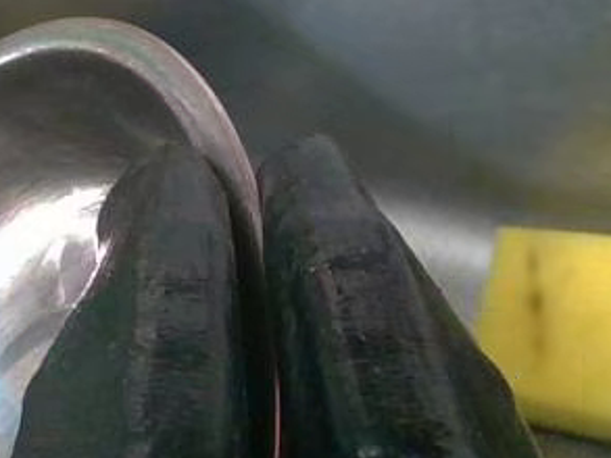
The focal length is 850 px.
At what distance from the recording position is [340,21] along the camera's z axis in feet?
0.940

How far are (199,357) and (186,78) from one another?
0.173 feet

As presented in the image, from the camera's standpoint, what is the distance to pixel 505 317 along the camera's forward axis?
275mm

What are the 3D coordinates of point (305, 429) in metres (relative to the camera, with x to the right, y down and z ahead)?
(0.000, 0.015, 0.065)

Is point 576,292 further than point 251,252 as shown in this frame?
Yes

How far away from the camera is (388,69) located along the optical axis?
29.1 centimetres

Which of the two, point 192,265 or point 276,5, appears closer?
point 192,265

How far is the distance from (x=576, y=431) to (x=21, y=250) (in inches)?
6.51

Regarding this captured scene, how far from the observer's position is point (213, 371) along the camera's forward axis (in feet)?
0.208

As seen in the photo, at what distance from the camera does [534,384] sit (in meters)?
0.259

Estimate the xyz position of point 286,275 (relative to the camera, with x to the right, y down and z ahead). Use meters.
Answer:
(-0.002, 0.004, 0.074)

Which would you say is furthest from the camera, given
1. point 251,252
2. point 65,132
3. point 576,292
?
point 576,292

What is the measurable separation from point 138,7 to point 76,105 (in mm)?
170

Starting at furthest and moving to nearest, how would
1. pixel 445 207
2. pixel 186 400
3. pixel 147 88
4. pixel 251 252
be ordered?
pixel 445 207 → pixel 147 88 → pixel 251 252 → pixel 186 400

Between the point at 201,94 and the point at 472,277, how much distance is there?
0.697 feet

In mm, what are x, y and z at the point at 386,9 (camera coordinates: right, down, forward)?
(26, -72, 275)

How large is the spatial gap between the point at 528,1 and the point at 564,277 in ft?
0.289

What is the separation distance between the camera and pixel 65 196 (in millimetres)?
166

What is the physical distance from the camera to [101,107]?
5.52 inches

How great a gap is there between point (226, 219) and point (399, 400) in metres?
0.028

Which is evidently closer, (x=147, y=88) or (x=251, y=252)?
(x=251, y=252)

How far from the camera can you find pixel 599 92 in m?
0.262

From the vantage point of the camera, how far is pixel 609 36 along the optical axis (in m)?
0.248
